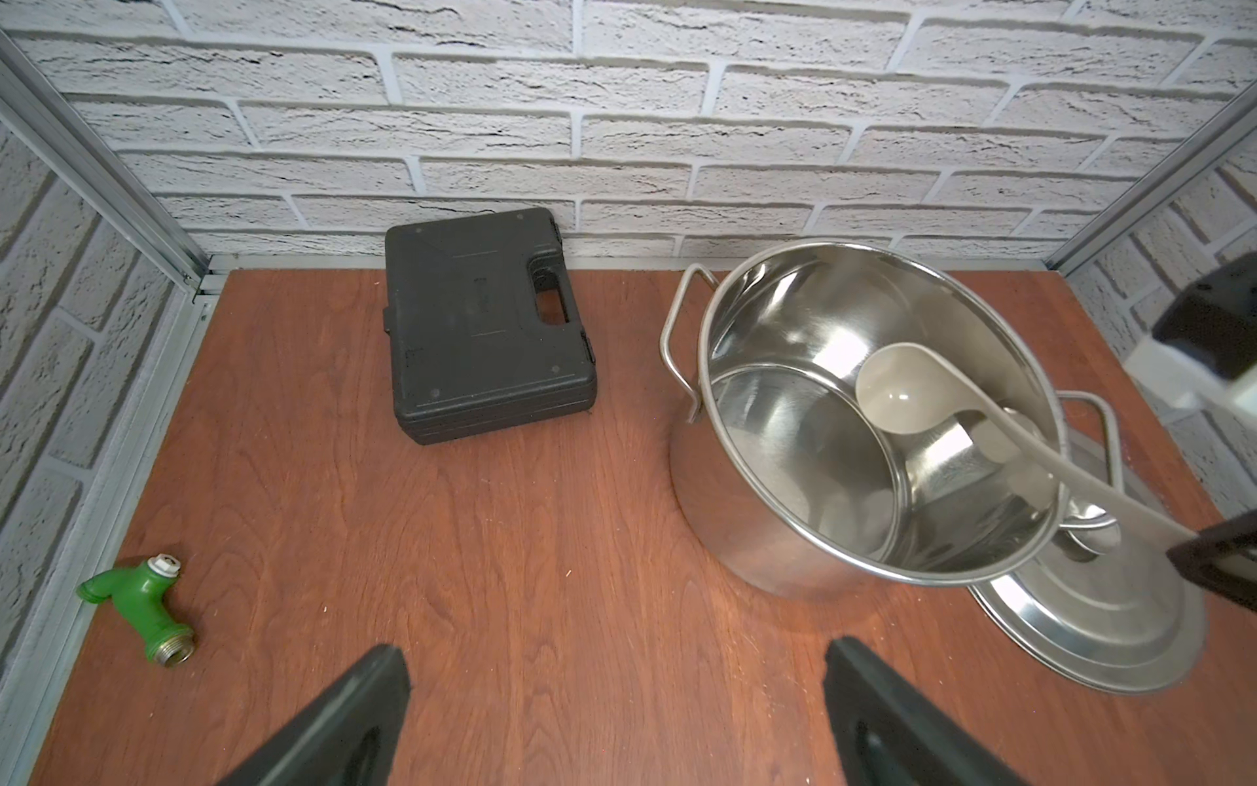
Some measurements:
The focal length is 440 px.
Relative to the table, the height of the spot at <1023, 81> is eight inches.
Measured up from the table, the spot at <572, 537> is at zero inches.
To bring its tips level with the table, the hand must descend thirteen inches.
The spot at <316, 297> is zero inches above the table.
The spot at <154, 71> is seven inches above the table.
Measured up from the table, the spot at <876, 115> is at seven inches.
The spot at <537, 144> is five inches above the table.
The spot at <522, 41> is eight inches above the table.
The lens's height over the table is seventeen inches.
